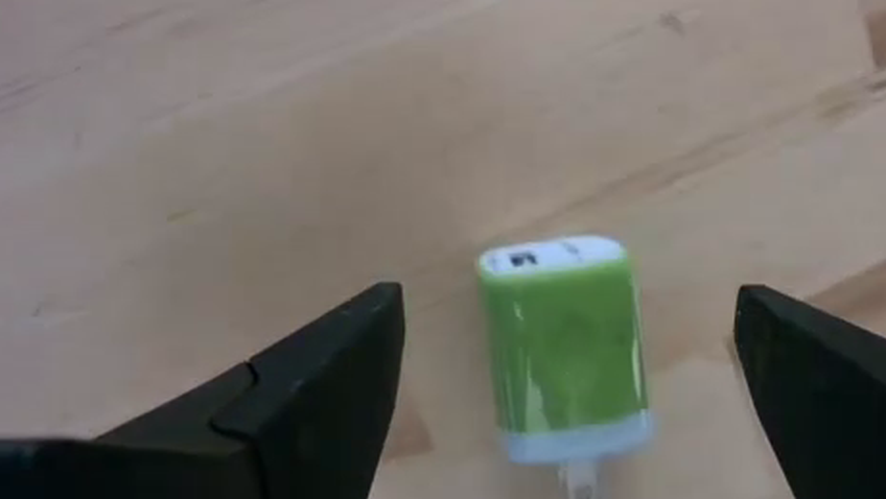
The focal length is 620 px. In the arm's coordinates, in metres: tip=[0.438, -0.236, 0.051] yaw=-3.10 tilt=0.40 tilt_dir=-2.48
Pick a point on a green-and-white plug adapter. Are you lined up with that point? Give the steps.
Green-and-white plug adapter: at (560, 344)
Going straight down, the gripper lands at: (566, 315)
Offset right in the picture: about -0.002 m
Offset up in the picture: about -0.004 m
Picture right, in the arm's axes = (cos(yaw), sin(yaw)) = (cos(-3.10), sin(-3.10)) = (-0.999, -0.042)
Picture up, in the arm's axes = (-sin(yaw), cos(yaw)) = (0.042, -0.999)
Move = offset right * picture right + offset up * picture up = -0.002 * (-0.999, -0.042) + (-0.004) * (0.042, -0.999) = (0.002, 0.004) m
New position = tip + move = (0.438, -0.236) + (0.002, 0.004) = (0.440, -0.232) m
Distance to move = sqrt(0.002^2 + 0.004^2) = 0.004 m
Lined up (within 0.02 m)? 0.004 < 0.02, so yes
